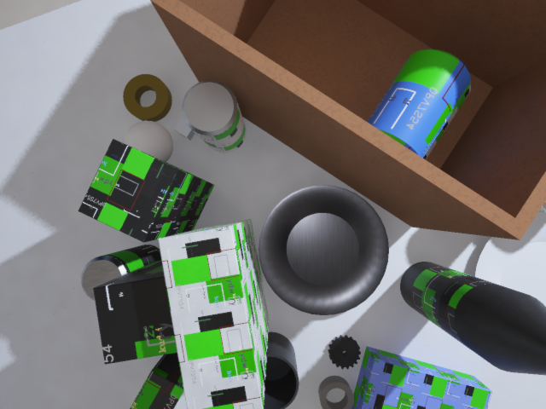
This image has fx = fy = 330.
| camera proximity the box near x=144, y=194 vs the plate near x=323, y=250 | box |
| direct distance the box near x=144, y=194–the block near x=184, y=129 (inches) | 7.7 |
| the block near x=184, y=129 camera depth (inches) | 18.9 |
| pixel x=5, y=329 depth value (inches) | 19.6 |
